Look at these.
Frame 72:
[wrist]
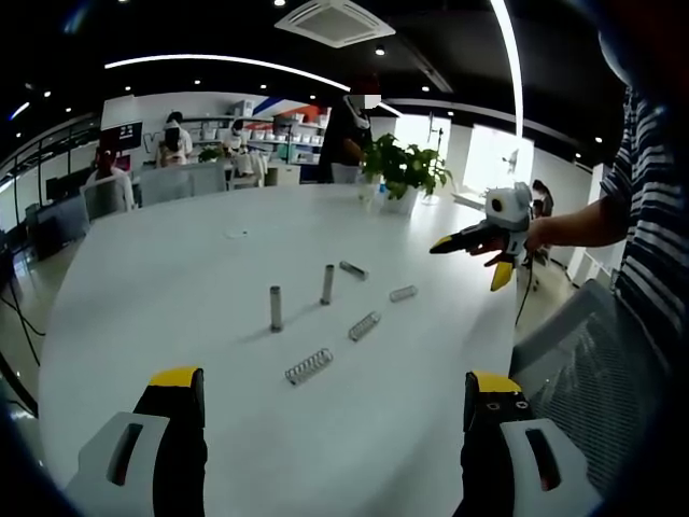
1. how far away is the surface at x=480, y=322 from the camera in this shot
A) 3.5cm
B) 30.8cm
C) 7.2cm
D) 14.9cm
B
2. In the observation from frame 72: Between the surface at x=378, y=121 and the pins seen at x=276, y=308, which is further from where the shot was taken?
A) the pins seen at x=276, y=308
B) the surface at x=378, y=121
B
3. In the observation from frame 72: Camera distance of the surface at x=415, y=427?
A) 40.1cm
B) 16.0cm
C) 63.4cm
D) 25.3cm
B
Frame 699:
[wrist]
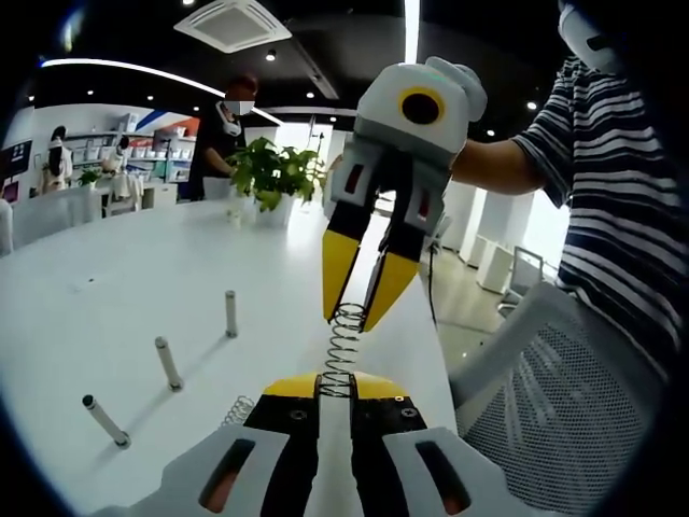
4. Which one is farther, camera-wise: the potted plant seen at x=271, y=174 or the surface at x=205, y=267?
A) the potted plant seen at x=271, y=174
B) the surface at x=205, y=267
A
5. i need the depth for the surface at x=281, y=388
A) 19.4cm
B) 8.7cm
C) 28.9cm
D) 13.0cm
B
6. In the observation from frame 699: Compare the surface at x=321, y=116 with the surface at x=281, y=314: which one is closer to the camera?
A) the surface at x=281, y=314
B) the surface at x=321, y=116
A
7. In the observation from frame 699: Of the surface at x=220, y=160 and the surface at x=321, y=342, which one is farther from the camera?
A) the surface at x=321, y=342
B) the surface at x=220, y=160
B
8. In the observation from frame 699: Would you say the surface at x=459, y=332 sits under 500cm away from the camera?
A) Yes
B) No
A
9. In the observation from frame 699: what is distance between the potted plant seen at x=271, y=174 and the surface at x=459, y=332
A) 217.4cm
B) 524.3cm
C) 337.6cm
A
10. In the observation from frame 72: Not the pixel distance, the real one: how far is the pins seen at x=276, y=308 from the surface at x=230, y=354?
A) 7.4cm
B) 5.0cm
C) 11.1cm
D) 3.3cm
A
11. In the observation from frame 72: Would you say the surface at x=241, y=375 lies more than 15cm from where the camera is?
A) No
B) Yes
B
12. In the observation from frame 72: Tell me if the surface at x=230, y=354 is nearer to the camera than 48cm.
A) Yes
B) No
A
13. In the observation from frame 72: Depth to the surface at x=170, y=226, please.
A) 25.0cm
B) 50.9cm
B
